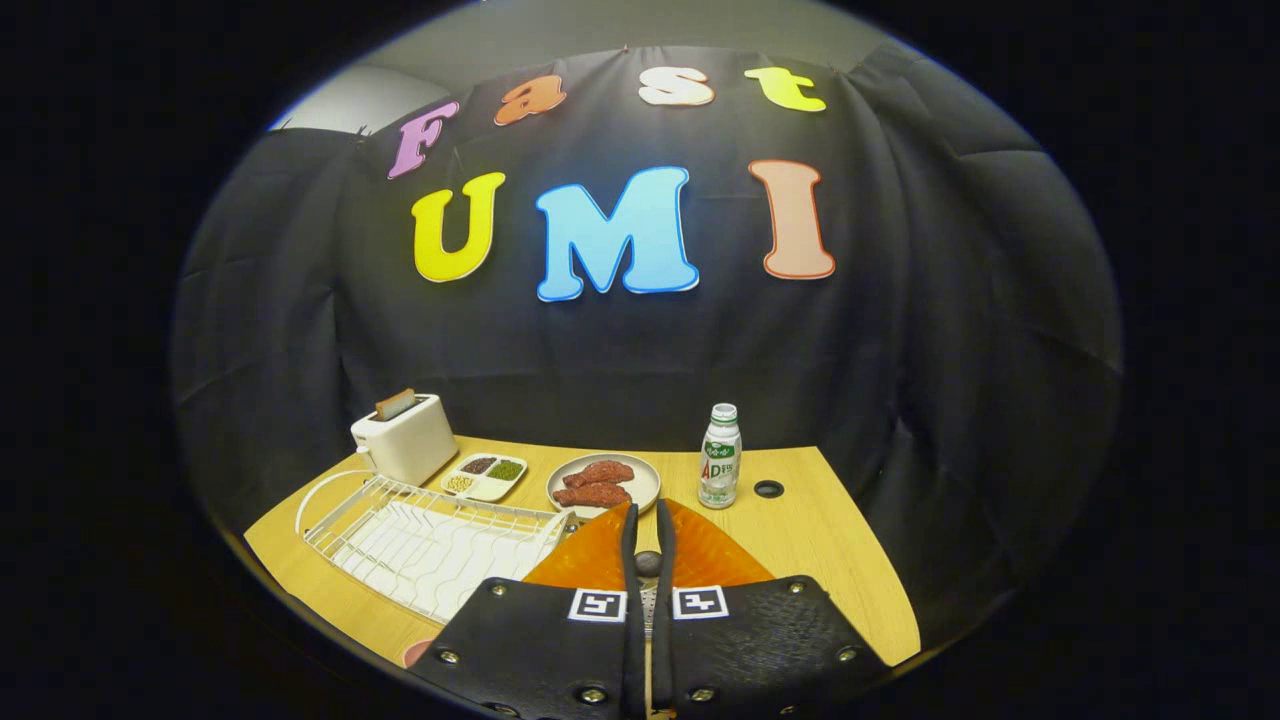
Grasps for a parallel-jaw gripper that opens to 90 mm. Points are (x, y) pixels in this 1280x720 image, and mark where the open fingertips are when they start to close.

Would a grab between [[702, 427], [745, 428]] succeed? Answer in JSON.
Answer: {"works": true}

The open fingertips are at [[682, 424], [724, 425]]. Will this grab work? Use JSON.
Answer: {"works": false, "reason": "finger_hits_object"}

